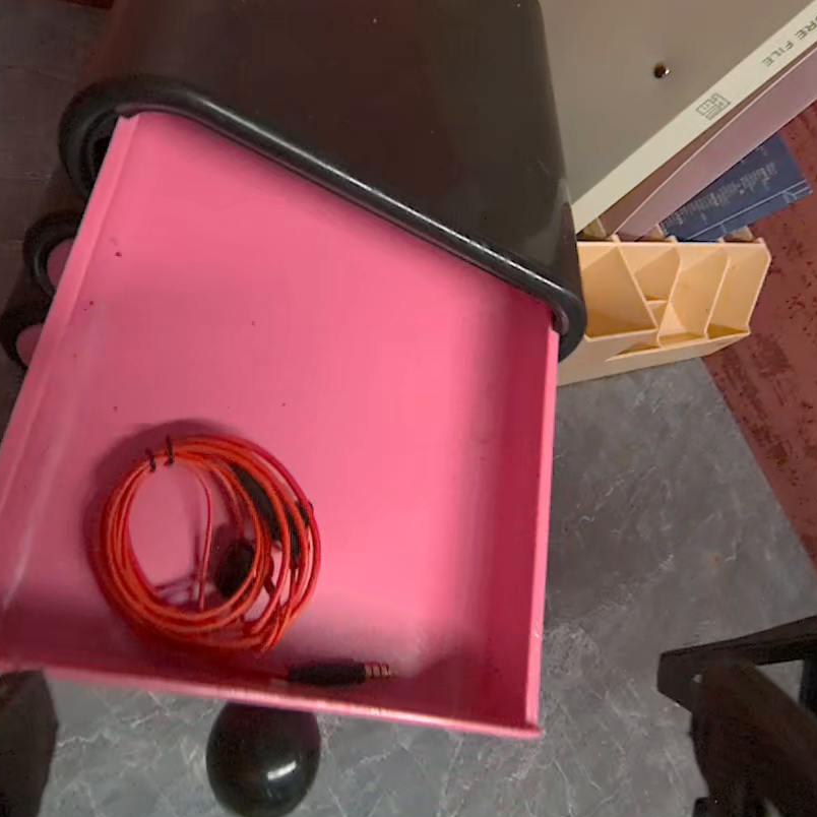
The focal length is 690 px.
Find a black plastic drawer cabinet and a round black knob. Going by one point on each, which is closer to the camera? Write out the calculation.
Black plastic drawer cabinet: at (334, 4), depth ≈ 24.6 cm
Round black knob: at (261, 763), depth ≈ 17.4 cm
Compare the depths: 17.4 < 24.6
Answer: round black knob
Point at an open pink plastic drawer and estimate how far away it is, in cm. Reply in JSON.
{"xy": [334, 300], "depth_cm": 25.3}
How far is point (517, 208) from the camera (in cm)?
25.1
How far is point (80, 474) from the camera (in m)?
0.195
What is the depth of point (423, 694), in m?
0.225
